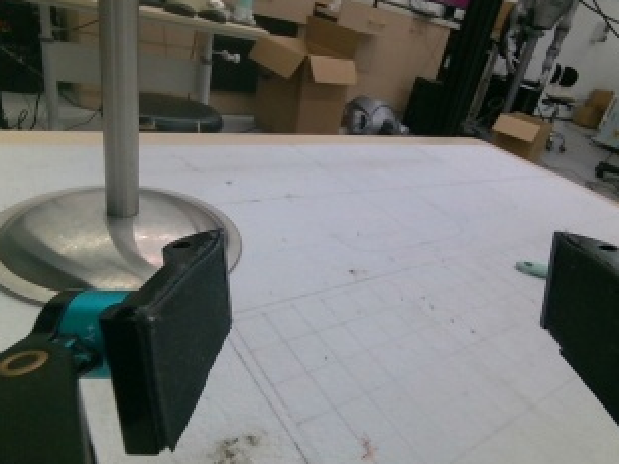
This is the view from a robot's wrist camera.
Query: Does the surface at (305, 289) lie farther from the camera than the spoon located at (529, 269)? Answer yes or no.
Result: No
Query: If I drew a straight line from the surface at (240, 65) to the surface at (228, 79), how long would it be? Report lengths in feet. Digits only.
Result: 0.4
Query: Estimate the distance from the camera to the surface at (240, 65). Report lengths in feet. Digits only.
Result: 8.6
